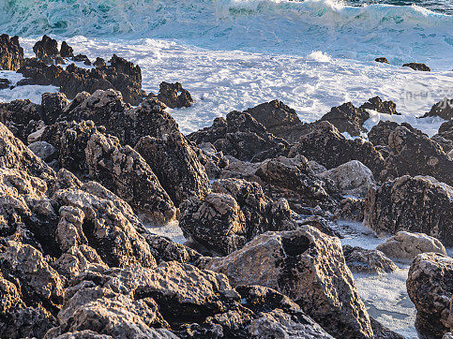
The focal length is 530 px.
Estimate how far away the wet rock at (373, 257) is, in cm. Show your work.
Edges: (344, 257), (397, 267)
True span ≈ 36.9 cm
Span in pixels = √((397 − 344)² + (267 − 257)²) = 54 px
Depth = focal length × true span ÷ span in pixels = 530 × 36.9 ÷ 54 = 362.2 cm
